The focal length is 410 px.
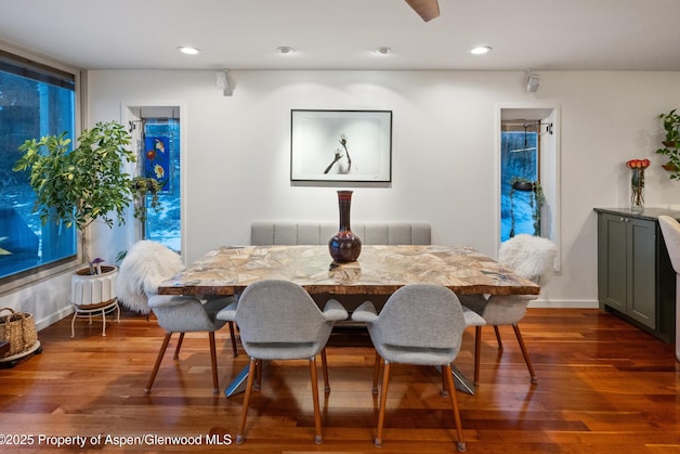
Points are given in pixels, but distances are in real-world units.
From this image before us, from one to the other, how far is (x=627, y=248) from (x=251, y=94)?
3.73m

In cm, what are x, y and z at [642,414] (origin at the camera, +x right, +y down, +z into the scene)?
(163, 101, 222)

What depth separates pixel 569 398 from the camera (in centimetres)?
238

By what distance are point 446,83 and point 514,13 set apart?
4.56ft

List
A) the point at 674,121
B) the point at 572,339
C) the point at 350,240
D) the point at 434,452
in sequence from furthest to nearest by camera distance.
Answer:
1. the point at 674,121
2. the point at 572,339
3. the point at 350,240
4. the point at 434,452

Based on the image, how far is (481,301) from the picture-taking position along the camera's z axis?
264 cm

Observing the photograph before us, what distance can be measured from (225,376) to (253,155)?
2.23 meters

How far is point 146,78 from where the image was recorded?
4.13m

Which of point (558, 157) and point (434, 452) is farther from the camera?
point (558, 157)

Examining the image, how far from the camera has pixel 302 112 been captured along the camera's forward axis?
4.10 m

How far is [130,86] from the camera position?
413 centimetres

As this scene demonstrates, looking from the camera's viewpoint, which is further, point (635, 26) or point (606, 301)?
point (606, 301)

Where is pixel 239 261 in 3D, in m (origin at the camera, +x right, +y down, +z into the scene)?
(-0.65, 0.22, 2.68)

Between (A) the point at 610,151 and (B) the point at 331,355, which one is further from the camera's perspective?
(A) the point at 610,151

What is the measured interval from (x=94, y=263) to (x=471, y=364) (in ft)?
10.6

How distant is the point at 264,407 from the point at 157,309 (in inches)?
32.1

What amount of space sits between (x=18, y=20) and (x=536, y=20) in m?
3.53

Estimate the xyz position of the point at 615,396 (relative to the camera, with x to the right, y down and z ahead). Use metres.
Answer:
(1.61, 0.99, 2.41)

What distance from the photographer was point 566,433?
2.04 m

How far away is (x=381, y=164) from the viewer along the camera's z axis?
412cm

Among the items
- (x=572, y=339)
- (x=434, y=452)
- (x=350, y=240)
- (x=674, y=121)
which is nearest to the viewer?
(x=434, y=452)

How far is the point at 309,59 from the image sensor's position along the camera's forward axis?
3.73m

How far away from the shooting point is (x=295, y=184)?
416cm
